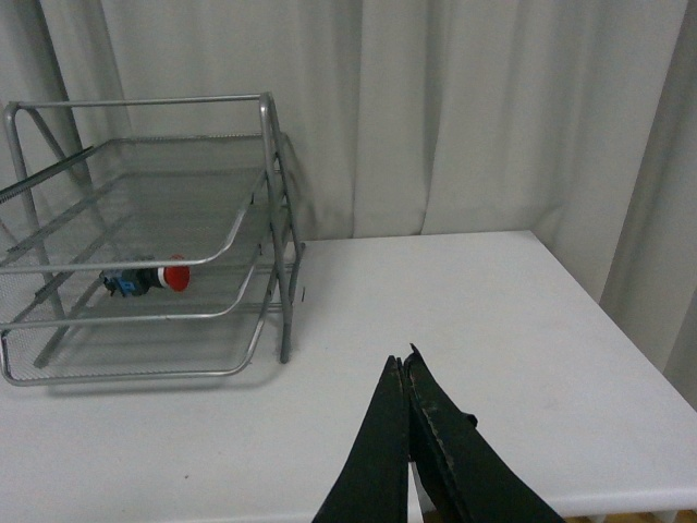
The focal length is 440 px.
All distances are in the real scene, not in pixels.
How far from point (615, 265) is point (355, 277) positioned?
18.93 inches

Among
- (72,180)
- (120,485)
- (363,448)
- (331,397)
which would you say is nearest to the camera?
(363,448)

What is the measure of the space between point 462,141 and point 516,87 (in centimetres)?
10.2

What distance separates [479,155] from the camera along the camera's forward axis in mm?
663

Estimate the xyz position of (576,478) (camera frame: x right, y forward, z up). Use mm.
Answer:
(190, 360, -178)

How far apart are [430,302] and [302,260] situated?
0.713 feet

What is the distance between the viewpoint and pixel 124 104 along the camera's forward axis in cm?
53.7

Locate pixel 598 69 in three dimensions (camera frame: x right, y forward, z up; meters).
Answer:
(0.343, 0.591, 0.272)

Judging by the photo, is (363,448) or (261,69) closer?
(363,448)

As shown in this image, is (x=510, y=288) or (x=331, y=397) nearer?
(x=331, y=397)

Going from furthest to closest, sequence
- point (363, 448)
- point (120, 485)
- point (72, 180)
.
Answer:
1. point (72, 180)
2. point (120, 485)
3. point (363, 448)

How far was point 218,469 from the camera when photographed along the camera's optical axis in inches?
14.82

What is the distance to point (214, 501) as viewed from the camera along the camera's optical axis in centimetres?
35.1

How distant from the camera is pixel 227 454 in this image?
0.39 metres

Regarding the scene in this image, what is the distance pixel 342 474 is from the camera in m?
0.07

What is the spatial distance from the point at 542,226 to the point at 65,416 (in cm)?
72.1

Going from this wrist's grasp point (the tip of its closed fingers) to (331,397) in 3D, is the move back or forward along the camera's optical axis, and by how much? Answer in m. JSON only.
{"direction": "forward", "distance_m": 0.344}

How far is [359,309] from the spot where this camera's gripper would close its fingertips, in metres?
0.47

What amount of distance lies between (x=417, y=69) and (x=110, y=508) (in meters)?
0.60

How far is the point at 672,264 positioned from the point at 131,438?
0.78 m

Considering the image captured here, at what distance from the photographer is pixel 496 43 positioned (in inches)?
22.70

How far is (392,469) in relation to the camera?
0.07 m

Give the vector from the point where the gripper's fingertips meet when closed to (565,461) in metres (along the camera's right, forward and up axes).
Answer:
(0.180, 0.273, -0.147)

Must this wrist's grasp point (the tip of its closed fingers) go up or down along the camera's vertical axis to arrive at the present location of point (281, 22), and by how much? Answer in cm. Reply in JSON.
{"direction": "up", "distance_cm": 33.5}

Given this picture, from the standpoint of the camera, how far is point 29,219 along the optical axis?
0.46 meters

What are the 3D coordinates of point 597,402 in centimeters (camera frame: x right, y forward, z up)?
(24.7, 42.7, -13.5)
